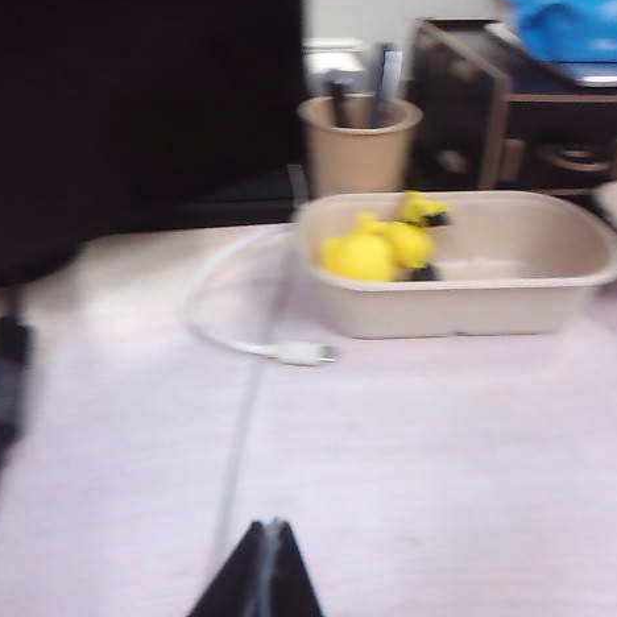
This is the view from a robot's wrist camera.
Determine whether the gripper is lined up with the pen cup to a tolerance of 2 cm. no
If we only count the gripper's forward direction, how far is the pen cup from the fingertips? 31.0 cm
